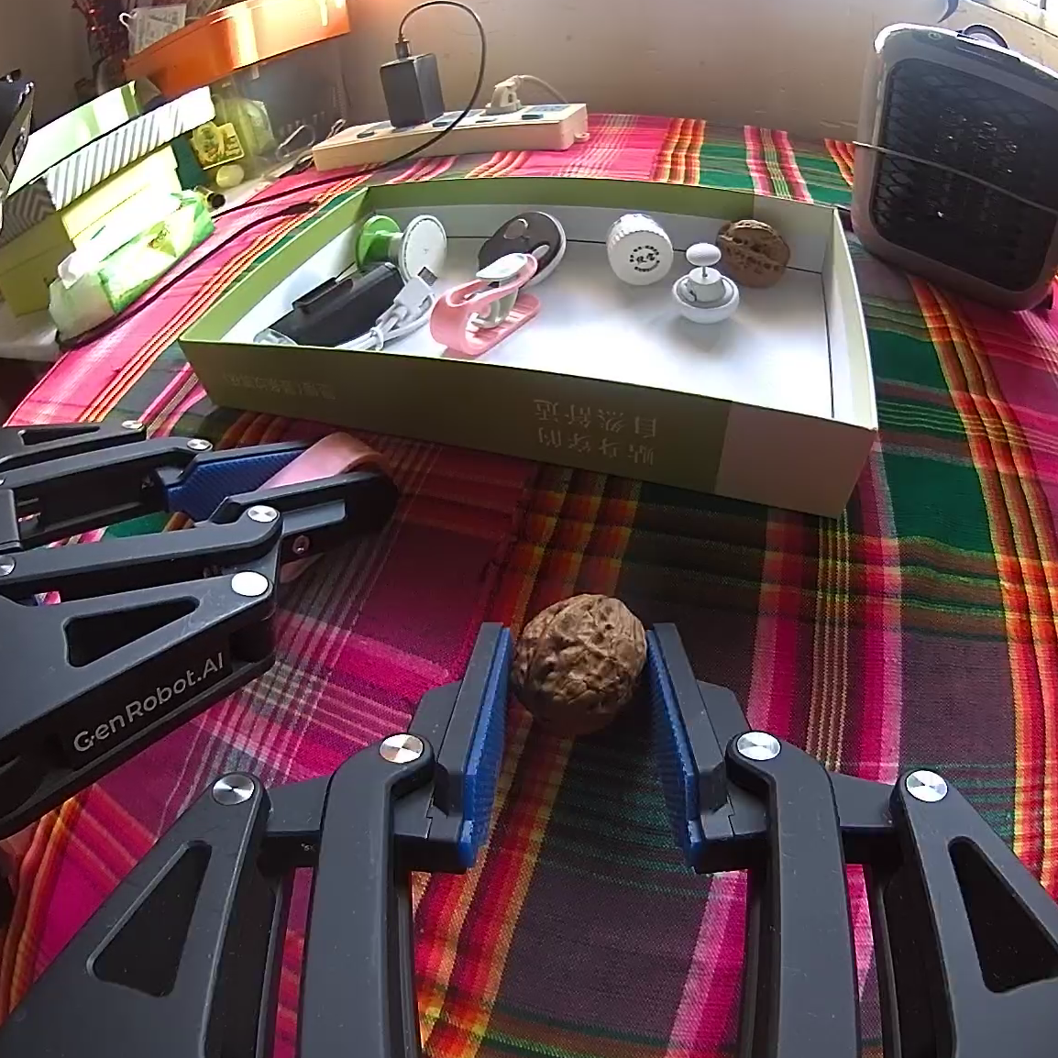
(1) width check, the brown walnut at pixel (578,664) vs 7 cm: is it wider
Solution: no
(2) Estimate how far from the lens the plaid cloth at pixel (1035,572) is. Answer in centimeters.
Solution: 12.8 cm
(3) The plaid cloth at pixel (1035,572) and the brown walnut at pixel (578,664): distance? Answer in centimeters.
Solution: 14.1 cm
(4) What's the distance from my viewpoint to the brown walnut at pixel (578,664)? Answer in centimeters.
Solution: 10.6 cm
